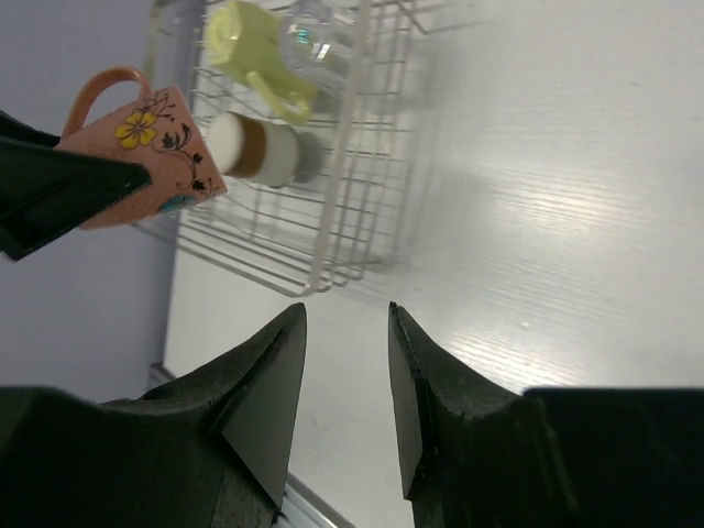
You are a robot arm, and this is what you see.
What's the spatial distance between the surface at x=188, y=499 and the surface at x=447, y=138? ~15.6 inches
What's the camera's distance to the surface at x=188, y=499? About 2.4 inches.
Depth-wise, how much farther is the surface at x=345, y=342 than the surface at x=679, y=143? My estimate is 7.9 inches.
Please report the distance between the lens and the surface at x=602, y=202. Close to 12.7 inches.
Can you see whether the surface at x=31, y=496 or the surface at x=506, y=248 is farther from the camera? That would be the surface at x=506, y=248.
What's the 3D distance the surface at x=602, y=202 to the surface at x=506, y=248? It's about 3.2 inches.
